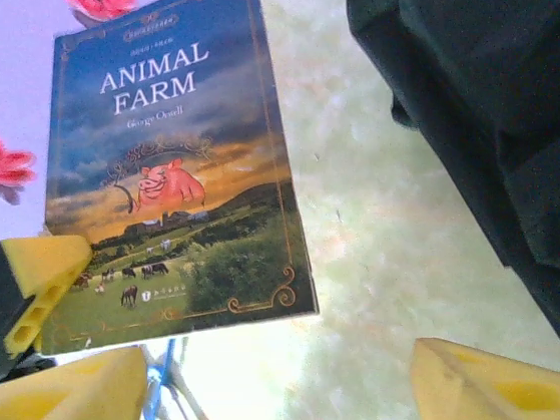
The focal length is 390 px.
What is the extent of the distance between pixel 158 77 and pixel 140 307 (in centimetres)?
13.1

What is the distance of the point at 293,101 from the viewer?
0.391 m

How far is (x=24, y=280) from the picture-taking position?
181 mm

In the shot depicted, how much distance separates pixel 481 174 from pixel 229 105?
0.133 metres

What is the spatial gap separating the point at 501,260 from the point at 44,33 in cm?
57.9

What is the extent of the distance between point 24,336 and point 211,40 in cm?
18.7

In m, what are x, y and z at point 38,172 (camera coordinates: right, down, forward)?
(-0.324, -0.050, 0.511)

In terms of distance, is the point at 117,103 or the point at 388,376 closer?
the point at 117,103

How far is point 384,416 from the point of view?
25.8cm

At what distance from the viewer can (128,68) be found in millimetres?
235

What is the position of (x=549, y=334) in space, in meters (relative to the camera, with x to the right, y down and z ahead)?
(0.138, 0.064, 0.202)

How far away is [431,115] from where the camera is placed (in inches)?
8.73

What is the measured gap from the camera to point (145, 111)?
0.728 ft

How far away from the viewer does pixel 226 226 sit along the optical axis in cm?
18.9

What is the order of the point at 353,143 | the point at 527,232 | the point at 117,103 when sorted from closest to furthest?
the point at 527,232
the point at 117,103
the point at 353,143

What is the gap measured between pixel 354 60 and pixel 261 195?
209mm

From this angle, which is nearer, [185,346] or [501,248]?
[501,248]

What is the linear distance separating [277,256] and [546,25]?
5.45 inches

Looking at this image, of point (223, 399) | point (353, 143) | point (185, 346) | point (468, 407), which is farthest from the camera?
point (185, 346)

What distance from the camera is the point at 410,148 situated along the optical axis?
0.283 m

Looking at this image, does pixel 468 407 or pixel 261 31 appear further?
pixel 261 31

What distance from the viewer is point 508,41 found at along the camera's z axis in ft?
0.518

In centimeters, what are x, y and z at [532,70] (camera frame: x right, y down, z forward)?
(9.9, -5.5, 15.4)
